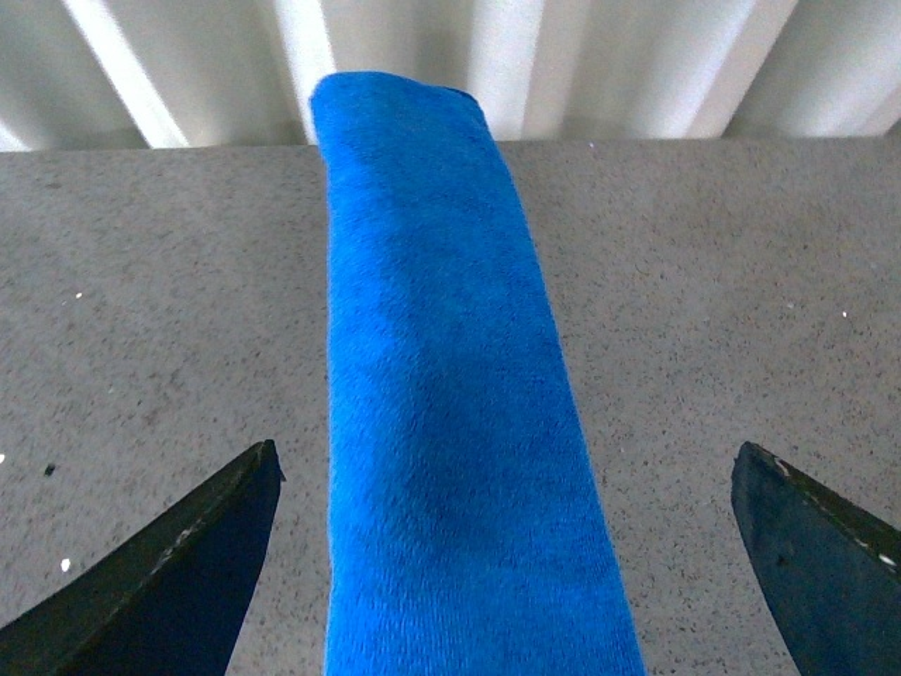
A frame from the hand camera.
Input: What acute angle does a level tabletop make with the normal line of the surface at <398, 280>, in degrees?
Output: 82°
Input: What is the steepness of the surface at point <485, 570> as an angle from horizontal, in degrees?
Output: 29°
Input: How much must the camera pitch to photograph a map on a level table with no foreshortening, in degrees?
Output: 31°
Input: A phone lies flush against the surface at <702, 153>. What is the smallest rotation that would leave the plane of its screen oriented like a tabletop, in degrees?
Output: 0°
